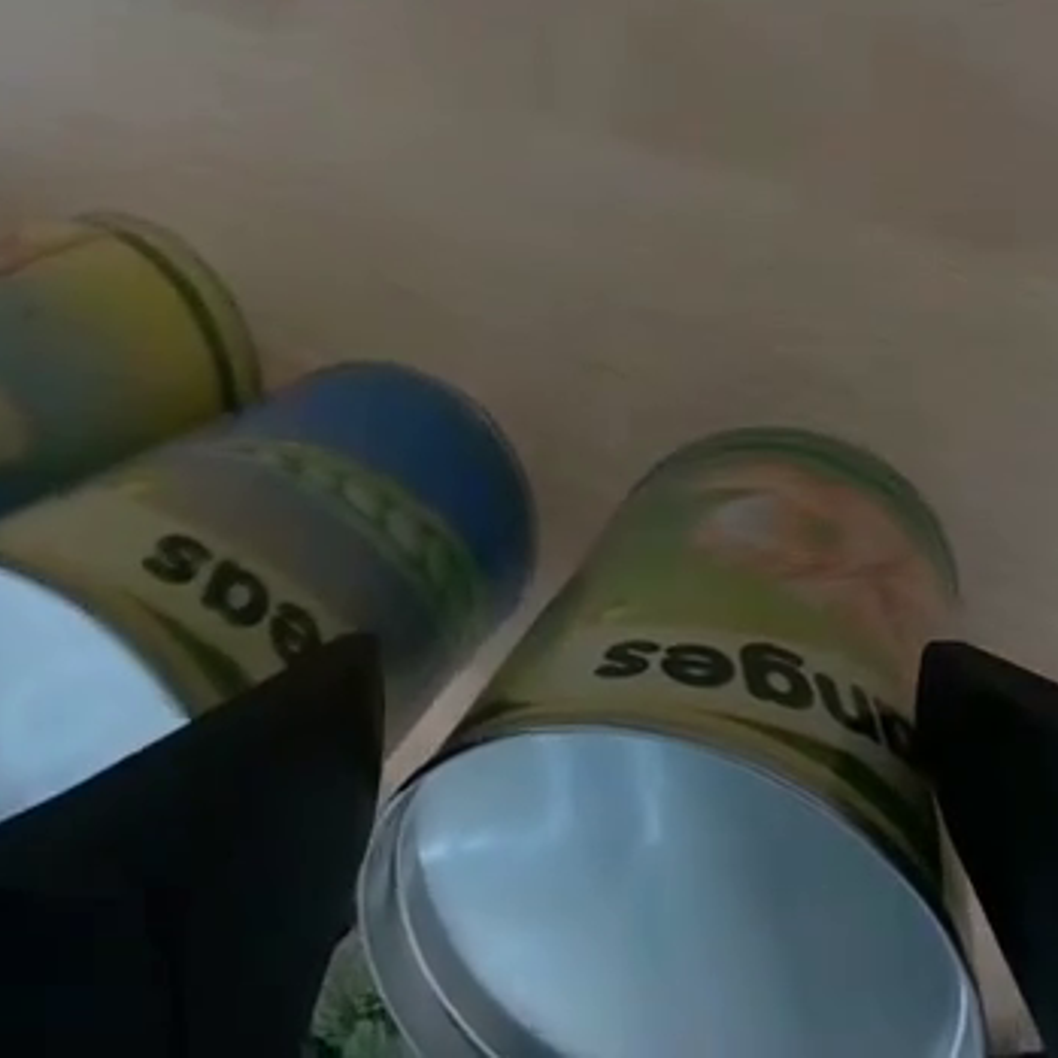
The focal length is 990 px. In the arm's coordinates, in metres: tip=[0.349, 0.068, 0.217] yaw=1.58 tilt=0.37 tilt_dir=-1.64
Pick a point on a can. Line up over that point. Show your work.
Can: pixel (650, 889)
Where the gripper would land: (676, 692)
Error right in the picture ≈ 0.003 m
Error up in the picture ≈ -0.011 m
Picture right, in the arm's axes = (cos(yaw), sin(yaw)) = (cos(1.58), sin(1.58)) = (-0.009, 1.000)
Picture up, in the arm's axes = (-sin(yaw), cos(yaw)) = (-1.000, -0.009)
Move = error right × picture right + error up × picture up = 0.003 × (-0.009, 1.000) + (-0.011) × (-1.000, -0.009) = (0.011, 0.003) m
Target = tip + move = (0.349, 0.068) + (0.011, 0.003) = (0.360, 0.071) m
Length of the move = √(0.011² + 0.003²) = 0.011 m
Lined up to begin with (within 0.02 m)? 0.011 < 0.02, so yes
